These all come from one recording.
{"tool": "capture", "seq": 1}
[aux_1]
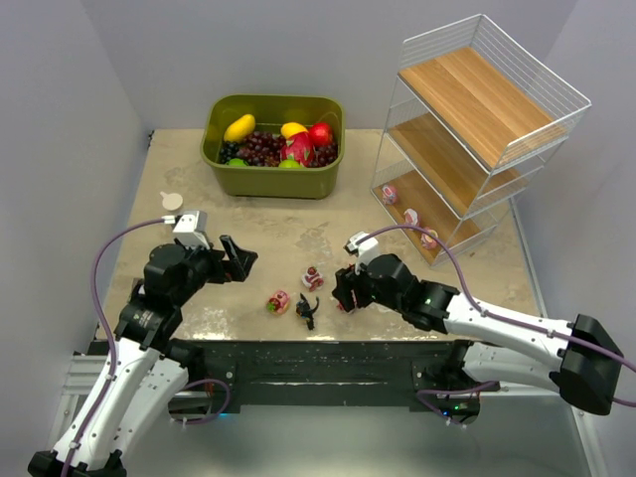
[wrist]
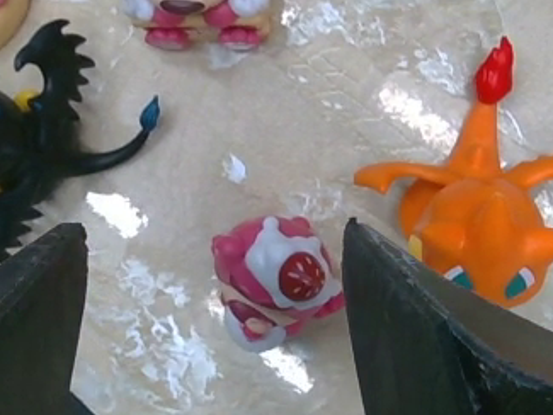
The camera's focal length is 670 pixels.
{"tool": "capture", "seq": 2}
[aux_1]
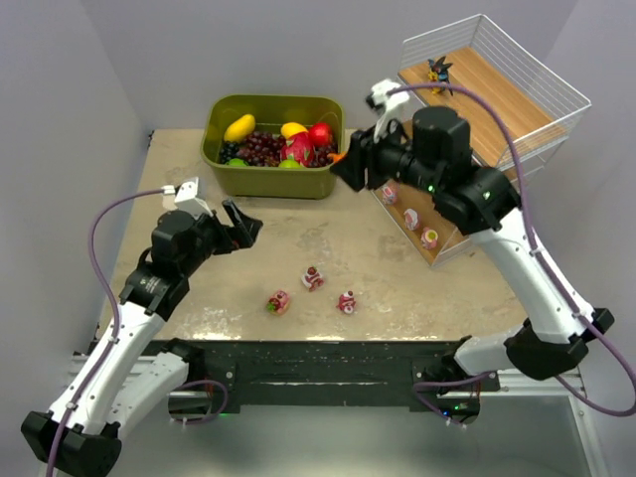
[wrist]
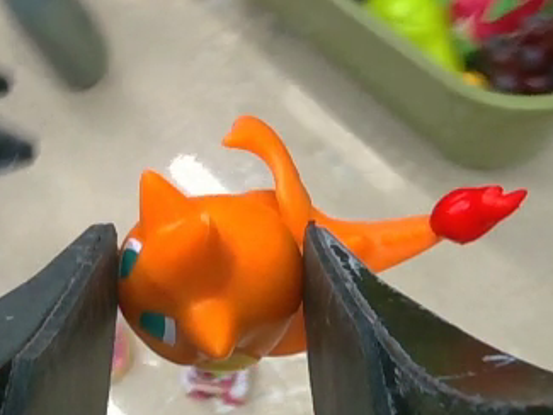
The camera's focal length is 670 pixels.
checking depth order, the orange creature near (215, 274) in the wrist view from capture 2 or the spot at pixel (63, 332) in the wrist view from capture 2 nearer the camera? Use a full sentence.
Looking at the orange creature near (215, 274) in the wrist view from capture 2 and the spot at pixel (63, 332) in the wrist view from capture 2, what sits nearer the lens is the spot at pixel (63, 332) in the wrist view from capture 2.
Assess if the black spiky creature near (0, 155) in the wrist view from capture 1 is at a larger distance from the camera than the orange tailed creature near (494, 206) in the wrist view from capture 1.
Yes.
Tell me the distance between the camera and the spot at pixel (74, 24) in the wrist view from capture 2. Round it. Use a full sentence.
The distance from the camera to the spot at pixel (74, 24) in the wrist view from capture 2 is 22 inches.
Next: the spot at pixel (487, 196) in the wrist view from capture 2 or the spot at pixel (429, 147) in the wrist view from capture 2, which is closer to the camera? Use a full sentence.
Depth-wise, of the spot at pixel (487, 196) in the wrist view from capture 2 and the spot at pixel (429, 147) in the wrist view from capture 2, the nearer is the spot at pixel (487, 196) in the wrist view from capture 2.
